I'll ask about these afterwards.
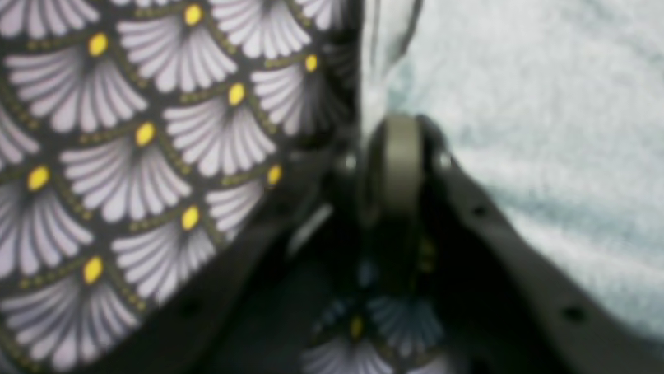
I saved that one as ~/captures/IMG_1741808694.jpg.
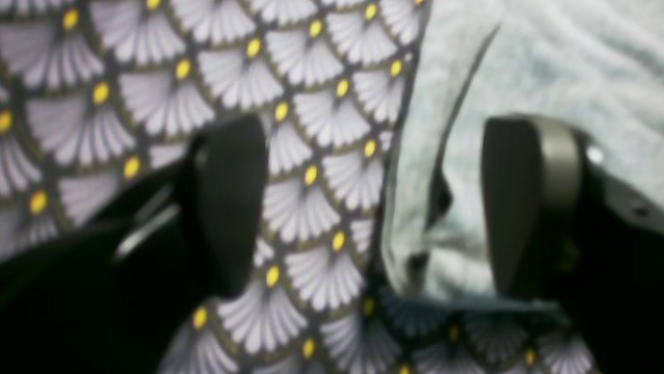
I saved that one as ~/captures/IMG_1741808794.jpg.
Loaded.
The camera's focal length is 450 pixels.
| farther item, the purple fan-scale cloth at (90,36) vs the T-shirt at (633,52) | The T-shirt |
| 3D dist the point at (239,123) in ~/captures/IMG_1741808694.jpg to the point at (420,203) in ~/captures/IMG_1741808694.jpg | 6.9 cm |
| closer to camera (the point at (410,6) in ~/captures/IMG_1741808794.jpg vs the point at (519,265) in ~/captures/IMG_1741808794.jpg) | The point at (519,265) in ~/captures/IMG_1741808794.jpg |
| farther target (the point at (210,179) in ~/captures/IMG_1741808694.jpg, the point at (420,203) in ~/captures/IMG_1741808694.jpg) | The point at (210,179) in ~/captures/IMG_1741808694.jpg |
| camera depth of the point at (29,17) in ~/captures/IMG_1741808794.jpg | 16.2 cm |
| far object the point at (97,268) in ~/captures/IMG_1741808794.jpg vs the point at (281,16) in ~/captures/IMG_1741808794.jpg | The point at (281,16) in ~/captures/IMG_1741808794.jpg |
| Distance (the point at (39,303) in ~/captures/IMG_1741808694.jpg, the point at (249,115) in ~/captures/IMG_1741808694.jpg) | 7.5 cm |
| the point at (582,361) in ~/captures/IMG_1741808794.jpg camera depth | 19.8 cm |
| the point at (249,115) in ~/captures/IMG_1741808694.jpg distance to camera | 14.3 cm |
